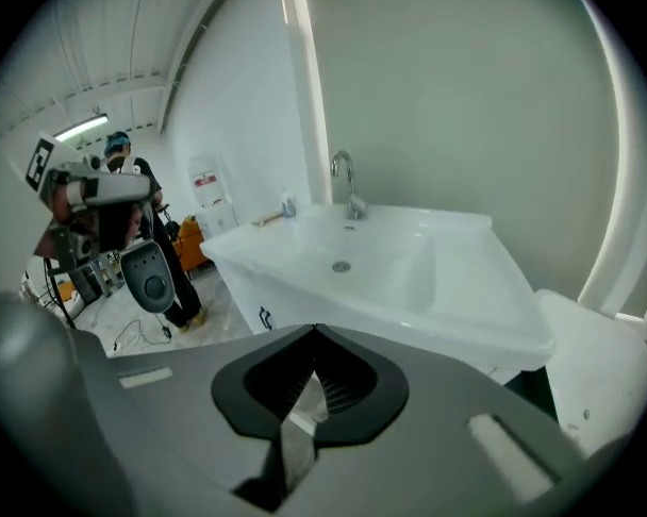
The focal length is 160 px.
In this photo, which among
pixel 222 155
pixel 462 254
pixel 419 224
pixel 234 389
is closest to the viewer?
pixel 234 389

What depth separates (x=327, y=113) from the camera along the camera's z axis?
2.048ft

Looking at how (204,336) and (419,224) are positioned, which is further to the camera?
(204,336)

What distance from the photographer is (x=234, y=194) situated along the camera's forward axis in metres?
1.17

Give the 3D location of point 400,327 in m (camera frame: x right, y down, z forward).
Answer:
(0.108, 0.097, 0.207)

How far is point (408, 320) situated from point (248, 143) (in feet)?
3.83

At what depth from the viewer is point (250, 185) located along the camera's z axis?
3.249 feet

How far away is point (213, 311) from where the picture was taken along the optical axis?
1312 mm

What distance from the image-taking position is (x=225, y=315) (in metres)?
1.26

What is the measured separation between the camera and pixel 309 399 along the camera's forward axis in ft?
2.42

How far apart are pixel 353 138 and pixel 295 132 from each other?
0.900ft

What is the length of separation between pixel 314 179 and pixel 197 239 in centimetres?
187.0

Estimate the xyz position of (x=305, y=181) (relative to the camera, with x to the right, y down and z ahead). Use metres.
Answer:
(-0.084, -0.371, 0.720)

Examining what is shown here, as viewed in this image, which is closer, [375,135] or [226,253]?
[226,253]

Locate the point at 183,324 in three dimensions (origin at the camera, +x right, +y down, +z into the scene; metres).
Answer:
(-1.238, 0.612, 1.106)

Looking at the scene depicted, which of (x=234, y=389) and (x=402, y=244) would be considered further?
(x=402, y=244)

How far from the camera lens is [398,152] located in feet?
1.84

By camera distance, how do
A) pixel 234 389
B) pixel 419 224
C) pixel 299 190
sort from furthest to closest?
pixel 299 190, pixel 419 224, pixel 234 389

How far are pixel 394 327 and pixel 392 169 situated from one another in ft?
2.16

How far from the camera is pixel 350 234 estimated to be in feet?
1.99

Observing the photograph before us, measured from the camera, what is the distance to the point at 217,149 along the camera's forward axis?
3.395ft

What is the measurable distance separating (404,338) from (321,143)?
0.87m

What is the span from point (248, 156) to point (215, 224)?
70.3cm
